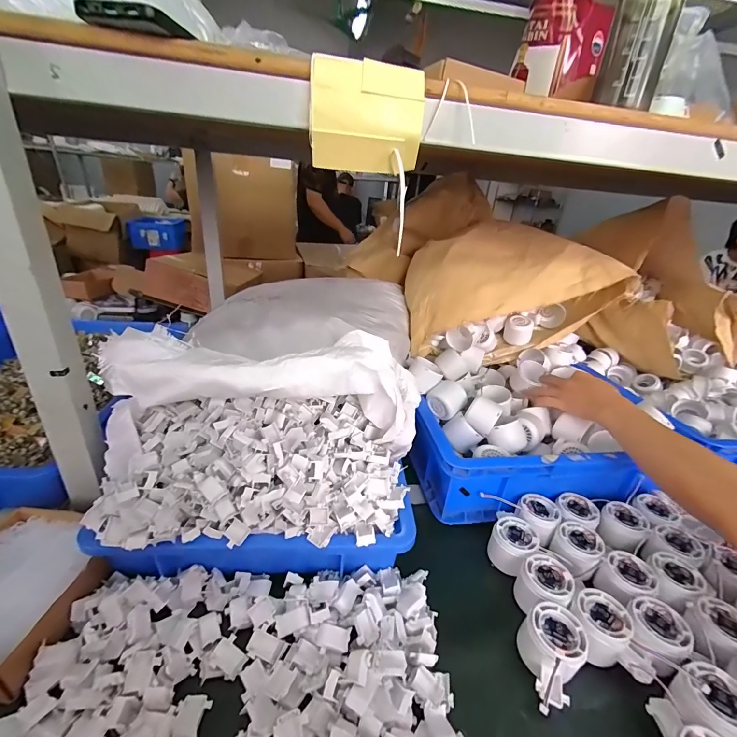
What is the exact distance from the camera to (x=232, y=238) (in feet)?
4.951

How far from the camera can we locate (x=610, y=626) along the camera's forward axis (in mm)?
385

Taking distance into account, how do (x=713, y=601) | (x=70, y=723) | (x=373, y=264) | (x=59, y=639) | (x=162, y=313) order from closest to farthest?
1. (x=70, y=723)
2. (x=59, y=639)
3. (x=713, y=601)
4. (x=373, y=264)
5. (x=162, y=313)

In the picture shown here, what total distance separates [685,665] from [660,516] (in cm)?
22.7

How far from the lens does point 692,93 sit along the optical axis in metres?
0.764

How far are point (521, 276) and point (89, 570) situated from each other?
31.51 inches

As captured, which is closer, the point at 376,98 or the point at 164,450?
the point at 376,98

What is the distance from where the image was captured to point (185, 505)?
0.403 m

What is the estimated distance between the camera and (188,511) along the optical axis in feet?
1.332

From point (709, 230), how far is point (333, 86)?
2.447 m

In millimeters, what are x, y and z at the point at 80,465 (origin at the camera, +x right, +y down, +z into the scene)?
(-376, 126, 472)

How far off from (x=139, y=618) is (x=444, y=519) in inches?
15.02

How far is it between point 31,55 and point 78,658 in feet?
1.947

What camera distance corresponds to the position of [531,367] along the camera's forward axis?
2.245 ft

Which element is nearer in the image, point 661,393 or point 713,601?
point 713,601

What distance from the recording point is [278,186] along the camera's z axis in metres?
1.540

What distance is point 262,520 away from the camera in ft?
1.340

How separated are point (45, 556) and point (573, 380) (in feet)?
2.485

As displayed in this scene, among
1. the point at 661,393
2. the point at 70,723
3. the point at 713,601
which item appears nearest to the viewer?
the point at 70,723

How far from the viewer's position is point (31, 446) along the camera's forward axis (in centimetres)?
57.0

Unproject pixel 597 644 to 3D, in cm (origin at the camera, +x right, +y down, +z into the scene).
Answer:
(23.9, 28.9, 37.8)

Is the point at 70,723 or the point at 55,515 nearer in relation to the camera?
the point at 70,723

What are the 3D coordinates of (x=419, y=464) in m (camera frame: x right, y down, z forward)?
(0.086, 0.161, 0.609)
